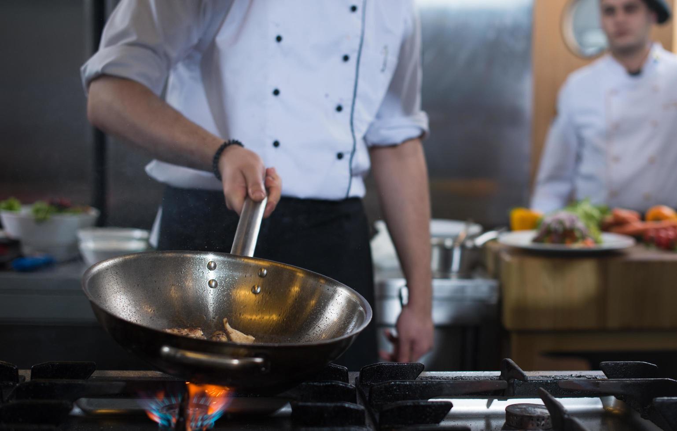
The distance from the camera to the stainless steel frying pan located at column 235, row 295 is 1.15 m.
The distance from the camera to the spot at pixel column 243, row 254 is 1.14 m.
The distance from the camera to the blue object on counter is 1.97 m.
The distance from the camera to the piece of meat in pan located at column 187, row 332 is 1.08 m.
